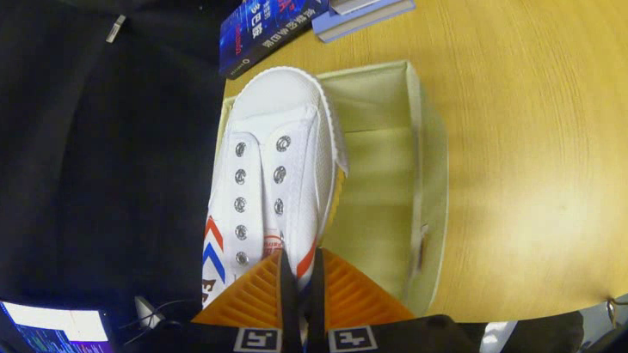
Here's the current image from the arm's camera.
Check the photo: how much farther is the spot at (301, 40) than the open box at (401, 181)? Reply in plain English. The distance from the camera to the spot at (301, 40) minus the distance to the open box at (401, 181) comes out to 11.2 cm.
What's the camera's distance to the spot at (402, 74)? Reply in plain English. The camera is separated from the spot at (402, 74) by 18.6 cm.
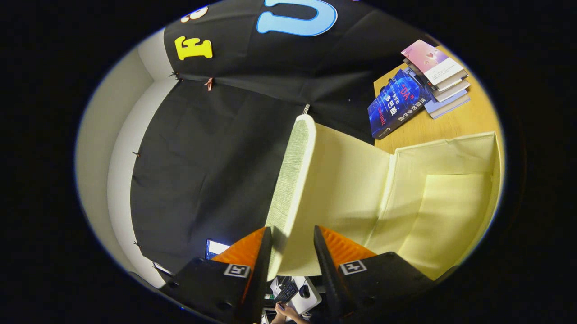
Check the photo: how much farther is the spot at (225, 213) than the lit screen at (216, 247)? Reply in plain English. The distance from the camera to the spot at (225, 213) minus the distance to the lit screen at (216, 247) comes out to 16.8 cm.
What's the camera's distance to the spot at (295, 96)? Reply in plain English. The camera is separated from the spot at (295, 96) by 86.4 cm.
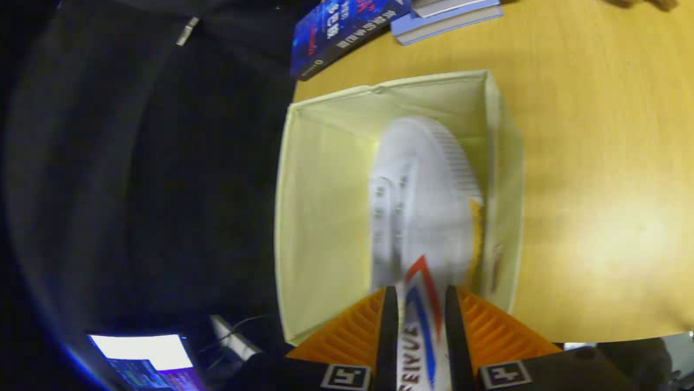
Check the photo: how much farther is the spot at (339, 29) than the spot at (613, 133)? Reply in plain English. The distance from the camera to the spot at (339, 29) minus the distance to the spot at (613, 133) comes out to 20.9 cm.
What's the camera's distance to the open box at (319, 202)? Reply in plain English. The camera is separated from the open box at (319, 202) by 31.8 cm.
